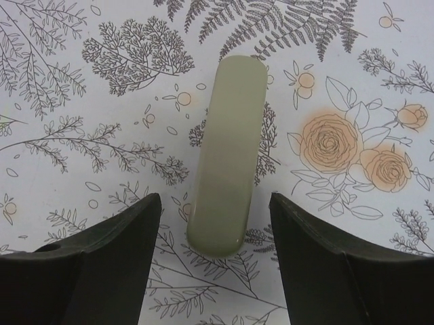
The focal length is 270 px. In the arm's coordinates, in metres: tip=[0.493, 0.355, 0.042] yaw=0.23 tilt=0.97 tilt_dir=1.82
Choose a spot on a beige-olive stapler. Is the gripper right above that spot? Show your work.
Beige-olive stapler: at (227, 156)
Spot straight below the gripper: (214, 199)
Error right in the picture ~ 0.007 m
Error up in the picture ~ 0.022 m
Picture right, in the arm's axes = (cos(yaw), sin(yaw)) = (cos(0.23), sin(0.23)) = (0.974, 0.228)
Picture up, in the arm's axes = (-sin(yaw), cos(yaw)) = (-0.228, 0.974)
Move = error right * picture right + error up * picture up = 0.007 * (0.974, 0.228) + 0.022 * (-0.228, 0.974) = (0.002, 0.023) m
Target = tip + move = (0.493, 0.355) + (0.002, 0.023) = (0.495, 0.378) m
Length of the move = sqrt(0.002**2 + 0.023**2) = 0.023 m
Lined up (within 0.02 m)? 0.023 >= 0.02, so no
